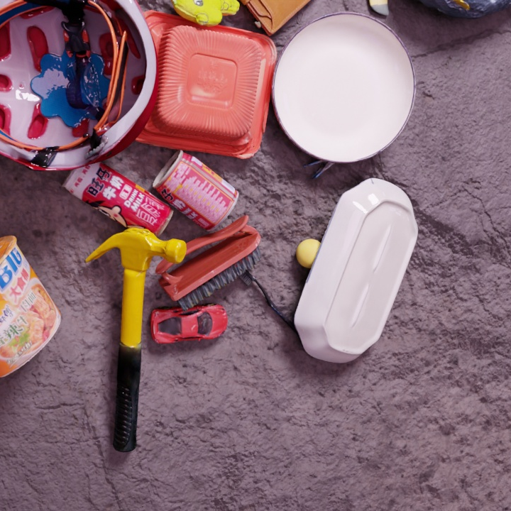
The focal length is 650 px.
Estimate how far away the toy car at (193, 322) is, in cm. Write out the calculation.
Edge pixels: (150, 326), (227, 321)
True size across the line of sight ≈ 10.4 cm
Size in pixels = √((227 − 150)² + (326 − 321)²) = 77 px
Distance from the camera = focal length × true size ÷ size in pixels = 650 × 10.4 ÷ 77 = 87.8 cm
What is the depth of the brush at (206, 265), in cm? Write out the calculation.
Edge pixels: (164, 291), (256, 230)
True size across the line of sight ≈ 14.4 cm
Size in pixels = √((256 − 164)² + (291 − 230)²) = 110 px
Distance from the camera = focal length × true size ÷ size in pixels = 650 × 14.4 ÷ 110 = 85.1 cm
